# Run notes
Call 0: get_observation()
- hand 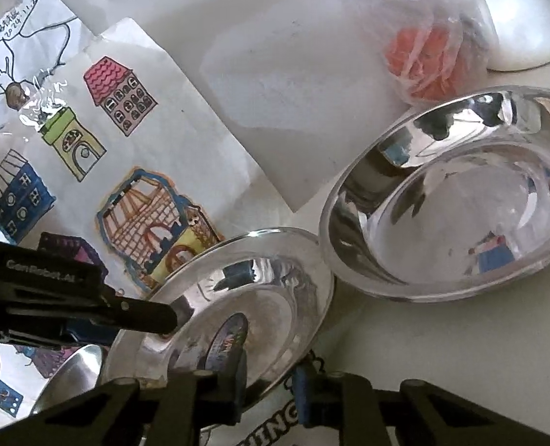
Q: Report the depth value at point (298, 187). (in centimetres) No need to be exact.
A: 31 centimetres.
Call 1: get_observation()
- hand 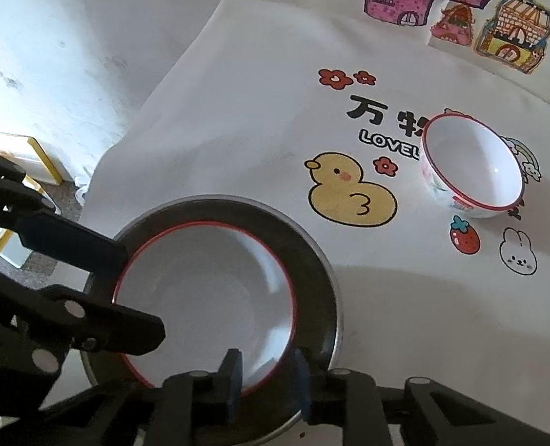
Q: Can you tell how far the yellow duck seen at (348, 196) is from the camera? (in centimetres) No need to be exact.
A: 25 centimetres.
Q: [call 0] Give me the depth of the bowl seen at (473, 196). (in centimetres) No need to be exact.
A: 17 centimetres.
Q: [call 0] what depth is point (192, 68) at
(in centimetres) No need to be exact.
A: 27 centimetres.
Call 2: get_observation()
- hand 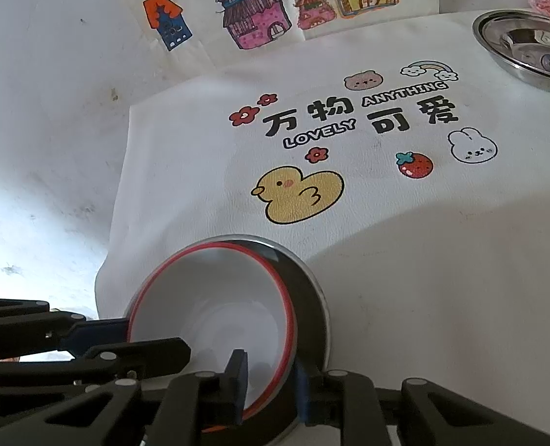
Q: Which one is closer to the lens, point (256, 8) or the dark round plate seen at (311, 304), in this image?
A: The dark round plate seen at (311, 304).
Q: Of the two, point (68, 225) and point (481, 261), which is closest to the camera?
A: Point (481, 261).
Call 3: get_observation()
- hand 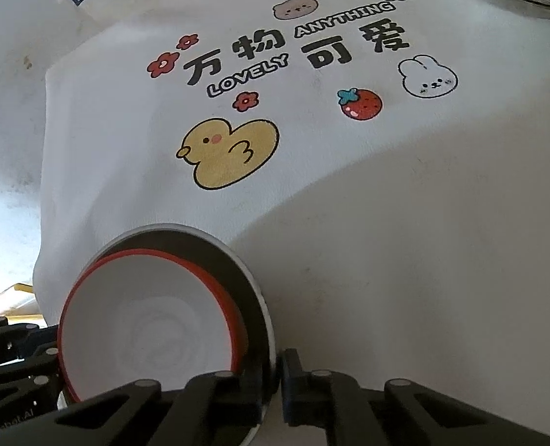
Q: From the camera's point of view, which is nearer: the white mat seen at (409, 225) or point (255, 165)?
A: The white mat seen at (409, 225).
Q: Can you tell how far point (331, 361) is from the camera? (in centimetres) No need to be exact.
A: 18 centimetres.
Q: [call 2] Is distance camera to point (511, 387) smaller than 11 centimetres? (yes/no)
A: No.
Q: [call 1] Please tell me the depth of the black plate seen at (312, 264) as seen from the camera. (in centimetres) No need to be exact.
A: 15 centimetres.
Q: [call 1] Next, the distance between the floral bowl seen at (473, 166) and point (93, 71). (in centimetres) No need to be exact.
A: 62 centimetres.
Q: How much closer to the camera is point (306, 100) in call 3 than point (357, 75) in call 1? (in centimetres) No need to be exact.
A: 8 centimetres.
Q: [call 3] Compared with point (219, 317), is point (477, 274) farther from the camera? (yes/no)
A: Yes.
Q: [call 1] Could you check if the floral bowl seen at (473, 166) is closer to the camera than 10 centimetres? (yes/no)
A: No.
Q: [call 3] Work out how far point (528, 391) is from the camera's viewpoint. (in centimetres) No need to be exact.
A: 14 centimetres.
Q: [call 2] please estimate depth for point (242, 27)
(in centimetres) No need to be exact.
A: 41 centimetres.
